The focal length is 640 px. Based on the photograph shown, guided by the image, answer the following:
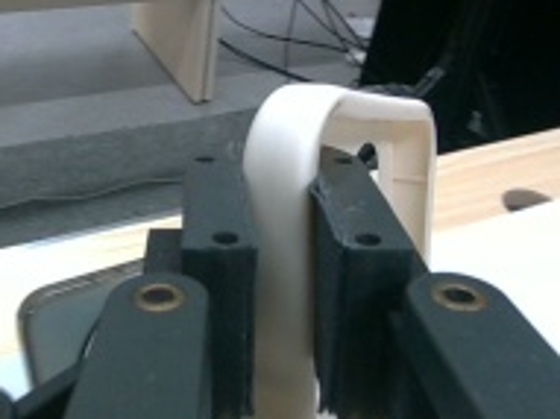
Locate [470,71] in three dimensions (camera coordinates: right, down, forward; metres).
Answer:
(0.439, -0.323, 1.508)

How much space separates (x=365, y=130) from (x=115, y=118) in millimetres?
1694

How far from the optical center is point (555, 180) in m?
0.568

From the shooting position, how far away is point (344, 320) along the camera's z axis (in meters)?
0.082

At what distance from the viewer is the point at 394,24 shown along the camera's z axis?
1.547 meters

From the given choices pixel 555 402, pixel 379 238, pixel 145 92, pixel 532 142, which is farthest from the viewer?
pixel 145 92

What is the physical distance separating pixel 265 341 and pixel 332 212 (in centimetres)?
2.4

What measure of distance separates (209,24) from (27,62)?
646 millimetres

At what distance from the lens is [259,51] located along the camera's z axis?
7.099 feet

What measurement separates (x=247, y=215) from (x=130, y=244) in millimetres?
356

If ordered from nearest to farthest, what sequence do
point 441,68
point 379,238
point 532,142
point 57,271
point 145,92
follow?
point 379,238
point 57,271
point 532,142
point 441,68
point 145,92

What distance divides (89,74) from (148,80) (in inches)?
7.32

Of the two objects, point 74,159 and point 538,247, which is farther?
point 74,159

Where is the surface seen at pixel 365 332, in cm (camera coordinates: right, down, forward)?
(1.0, 1.5, 8.3)

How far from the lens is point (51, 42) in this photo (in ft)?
6.715

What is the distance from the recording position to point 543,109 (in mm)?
1435

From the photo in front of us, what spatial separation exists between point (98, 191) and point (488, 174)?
1.119m

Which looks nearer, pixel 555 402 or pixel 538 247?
pixel 555 402

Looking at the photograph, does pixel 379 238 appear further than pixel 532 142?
No

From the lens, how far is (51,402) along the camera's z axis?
0.066m

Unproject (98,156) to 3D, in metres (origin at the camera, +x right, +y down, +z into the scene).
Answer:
(-0.469, -0.135, 1.599)

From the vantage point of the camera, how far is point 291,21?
229.5 centimetres

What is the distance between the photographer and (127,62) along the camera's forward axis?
2.005m
